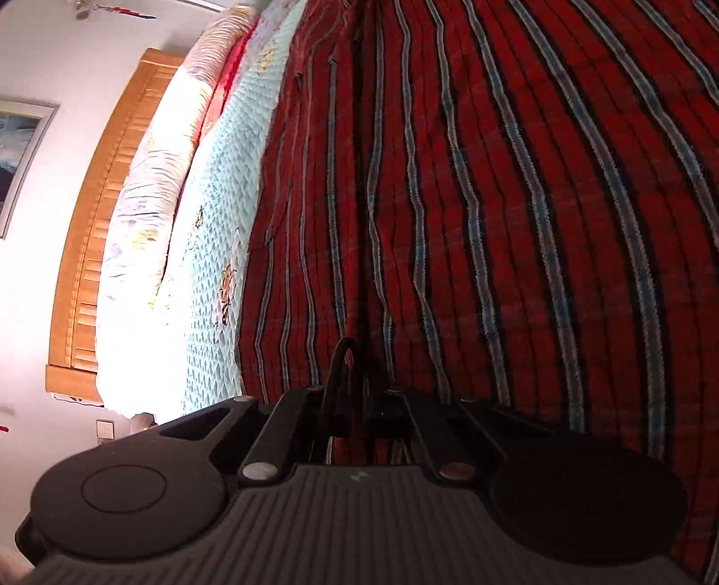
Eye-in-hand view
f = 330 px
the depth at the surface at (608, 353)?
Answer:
~7.7 centimetres
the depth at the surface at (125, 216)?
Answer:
~80.2 centimetres
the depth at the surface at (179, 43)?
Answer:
~137.6 centimetres
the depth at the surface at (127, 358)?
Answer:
~78.6 centimetres
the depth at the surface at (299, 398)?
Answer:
~8.8 centimetres
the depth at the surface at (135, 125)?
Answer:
~111.7 centimetres
